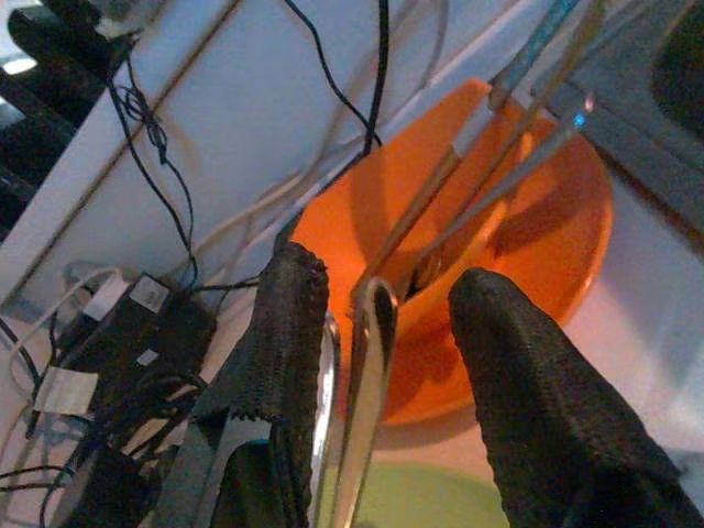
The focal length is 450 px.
Can you measure pixel 235,384 to pixel 285,86, in centimetres?
36.0 centimeters.
Can you measure pixel 178,34 to pixel 657,359, in centimetres?
38.5 centimeters.
Can you measure pixel 614,83 to pixel 507,381, in centimetres?
25.7 centimeters.
Which has the larger distance to the camera, pixel 178,34 or pixel 657,359?
Pixel 178,34.
Given pixel 285,86 and pixel 614,83, return the one farther from the camera.
Pixel 285,86.
Looking at this photo, is pixel 18,130 or pixel 235,384 farther from where the picture was taken?
Pixel 18,130.
Say whether pixel 507,381 is located less than 5.7 centimeters from the camera that shot this. True or false?
False.
